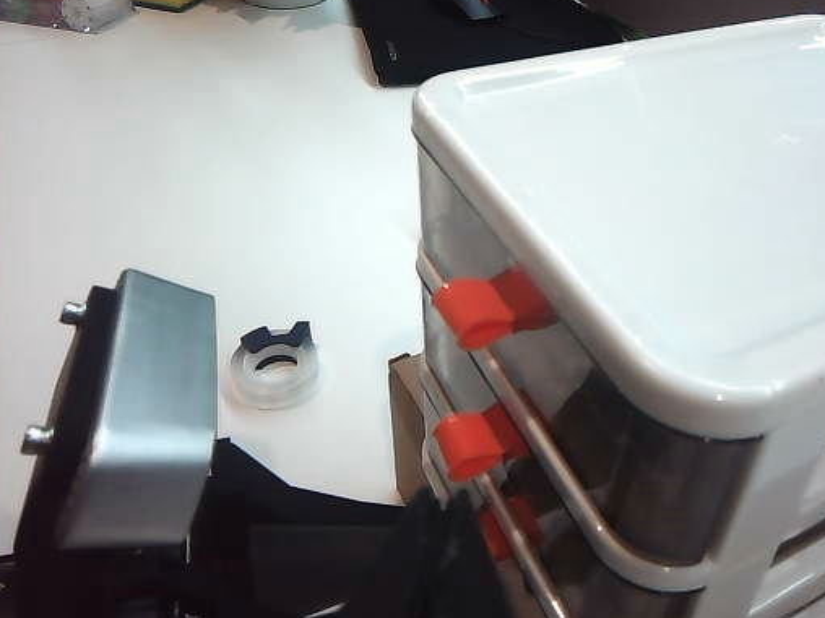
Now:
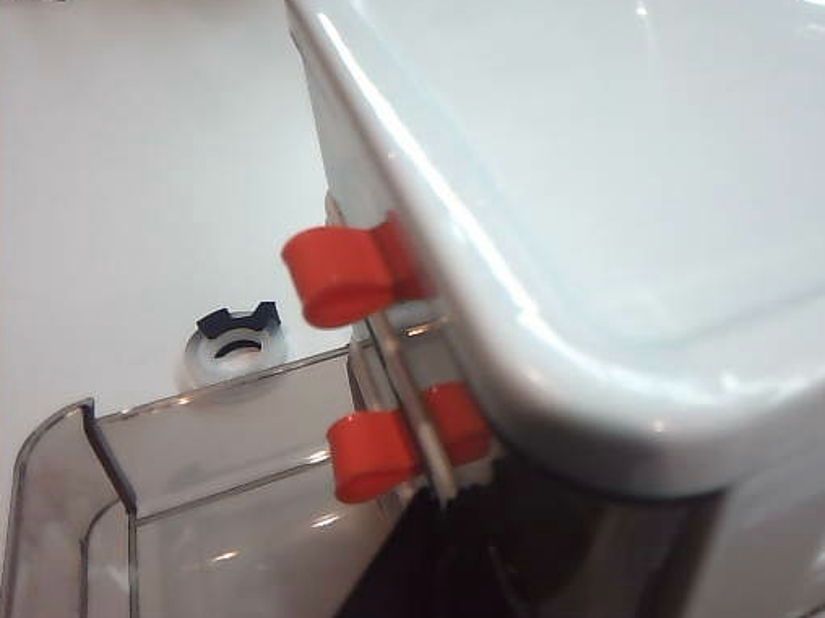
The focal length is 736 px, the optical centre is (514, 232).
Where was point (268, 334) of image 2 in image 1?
[304, 351]
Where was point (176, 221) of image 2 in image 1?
[214, 246]
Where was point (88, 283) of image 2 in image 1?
hidden
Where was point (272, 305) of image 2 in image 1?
[306, 324]
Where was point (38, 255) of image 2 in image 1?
[89, 274]
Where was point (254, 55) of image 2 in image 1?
[278, 94]
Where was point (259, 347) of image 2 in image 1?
[294, 362]
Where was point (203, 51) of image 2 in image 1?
[231, 87]
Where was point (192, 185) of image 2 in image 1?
[227, 214]
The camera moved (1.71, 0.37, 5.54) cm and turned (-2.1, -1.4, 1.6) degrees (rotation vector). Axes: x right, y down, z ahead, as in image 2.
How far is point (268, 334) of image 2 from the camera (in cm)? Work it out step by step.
In image 1: (304, 351)
Lens distortion: small
Corrected for the turn = (304, 351) rotated by (2.1, 1.4, -1.6) degrees = (327, 328)
Parallax in x = 327 - 268 = 59 px
Pixels from centre = 327 - 514 = -187 px
Depth = (focal length · move right - pixels from centre · move ahead) / parallax = (736 · 1.71 - (-187) · 5.54) / 59 = (1258.56 - (-1035.98)) / 59 = 2294.54 / 59 = 38.9 cm
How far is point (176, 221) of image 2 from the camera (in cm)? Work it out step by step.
In image 1: (214, 246)
Lens distortion: small
Corrected for the turn = (214, 246) rotated by (2.1, 1.4, -1.6) degrees = (235, 227)
Parallax in x = 235 - 176 = 59 px
Pixels from centre = 235 - 514 = -279 px
Depth = (focal length · move right - pixels from centre · move ahead) / parallax = (736 · 1.71 - (-279) · 5.54) / 59 = (1258.56 - (-1545.66)) / 59 = 2804.22 / 59 = 47.5 cm
